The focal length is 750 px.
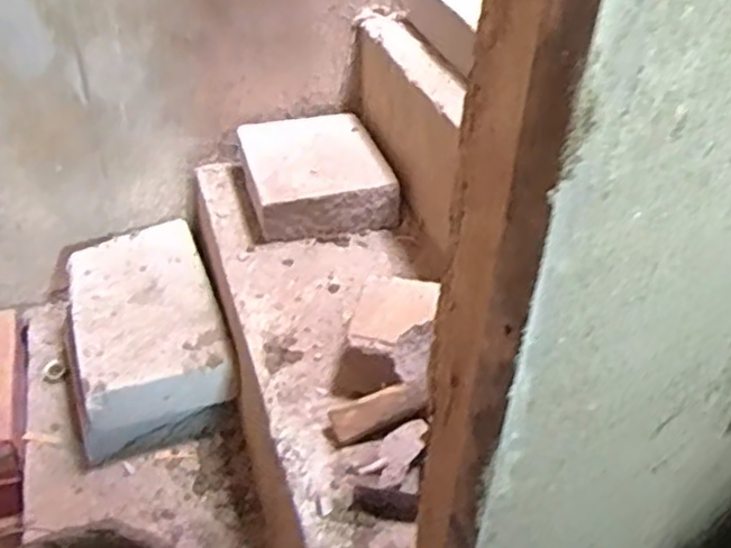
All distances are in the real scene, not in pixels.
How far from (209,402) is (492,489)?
2.349 feet

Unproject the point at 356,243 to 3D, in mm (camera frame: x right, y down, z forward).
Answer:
(-13, -45, 1097)

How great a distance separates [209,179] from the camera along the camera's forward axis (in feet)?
4.086

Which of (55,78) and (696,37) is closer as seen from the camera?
(696,37)

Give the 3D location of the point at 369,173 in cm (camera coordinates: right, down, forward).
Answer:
(0.7, -14.9, 110.4)

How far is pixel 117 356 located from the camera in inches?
40.14

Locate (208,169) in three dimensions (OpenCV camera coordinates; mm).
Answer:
(-266, -178, 1272)

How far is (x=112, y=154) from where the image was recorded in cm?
118.5

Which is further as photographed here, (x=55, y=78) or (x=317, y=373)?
(x=55, y=78)

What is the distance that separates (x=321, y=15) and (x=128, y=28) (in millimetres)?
297

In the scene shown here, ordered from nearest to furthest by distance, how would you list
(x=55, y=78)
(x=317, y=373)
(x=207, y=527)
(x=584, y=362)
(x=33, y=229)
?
(x=584, y=362), (x=317, y=373), (x=207, y=527), (x=55, y=78), (x=33, y=229)

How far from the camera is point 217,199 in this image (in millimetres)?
1200

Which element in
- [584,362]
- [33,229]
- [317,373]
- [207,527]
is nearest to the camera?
[584,362]

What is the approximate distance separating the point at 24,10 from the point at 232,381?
574mm

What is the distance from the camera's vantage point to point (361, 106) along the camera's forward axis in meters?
1.266

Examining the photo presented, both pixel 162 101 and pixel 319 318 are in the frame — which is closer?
pixel 319 318

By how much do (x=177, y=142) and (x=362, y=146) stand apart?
1.007 feet

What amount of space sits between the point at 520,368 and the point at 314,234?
30.22 inches

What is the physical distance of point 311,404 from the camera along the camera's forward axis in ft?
2.701

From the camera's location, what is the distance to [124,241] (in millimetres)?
1253

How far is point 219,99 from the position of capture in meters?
1.207

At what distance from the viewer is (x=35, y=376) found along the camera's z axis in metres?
1.196

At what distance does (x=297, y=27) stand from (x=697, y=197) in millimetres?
963
